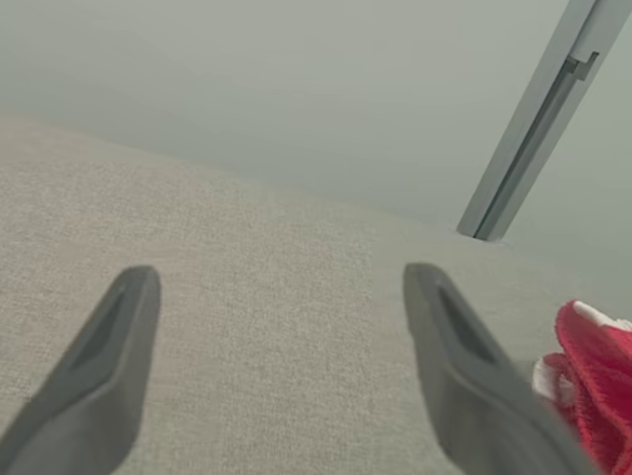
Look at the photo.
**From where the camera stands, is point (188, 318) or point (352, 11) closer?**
Point (188, 318)

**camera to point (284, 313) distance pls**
Approx. 12.2 inches

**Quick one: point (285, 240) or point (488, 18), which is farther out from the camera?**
Point (488, 18)

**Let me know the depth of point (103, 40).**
Approx. 26.2 inches

